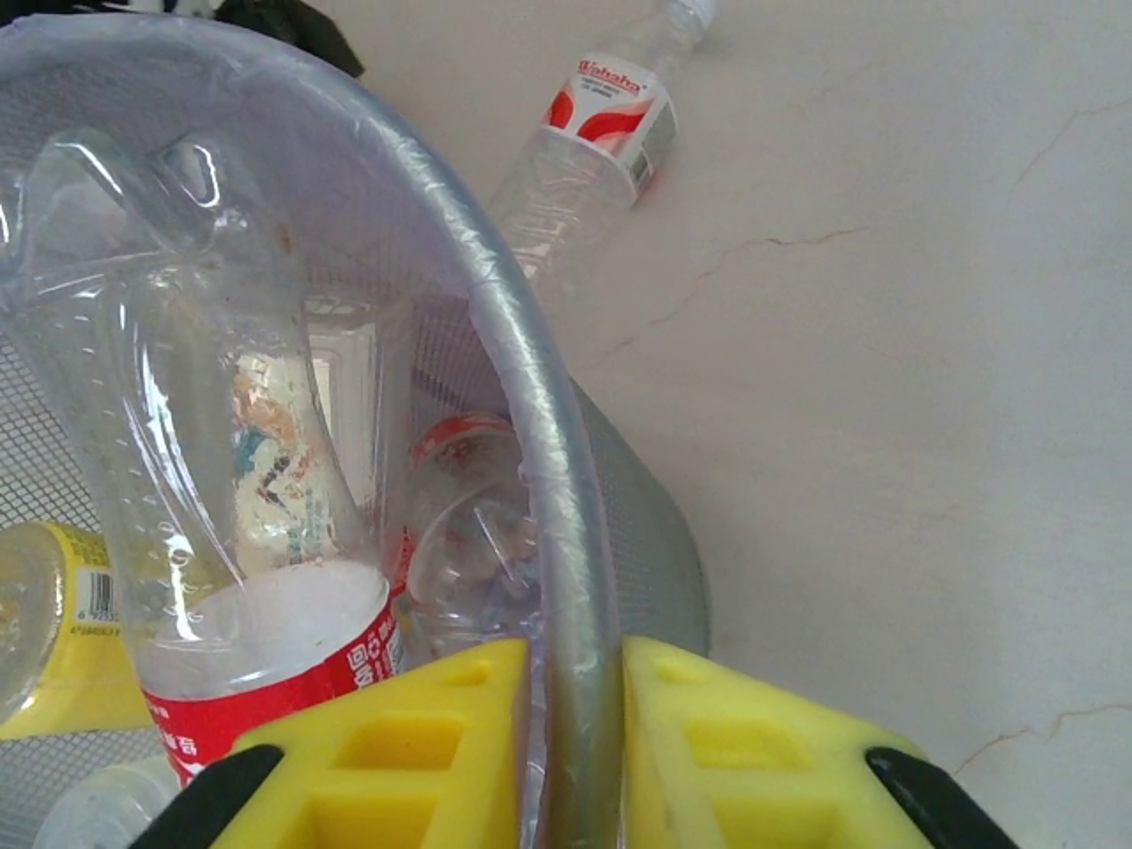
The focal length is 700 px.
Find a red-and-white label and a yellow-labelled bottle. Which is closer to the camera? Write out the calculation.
Red-and-white label: pixel (202, 729), depth ≈ 15.4 cm
Yellow-labelled bottle: pixel (68, 680), depth ≈ 20.7 cm
Comparison: 15.4 < 20.7
Closer: red-and-white label
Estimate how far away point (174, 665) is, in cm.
15.5
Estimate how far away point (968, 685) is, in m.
0.303
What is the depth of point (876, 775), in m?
0.059
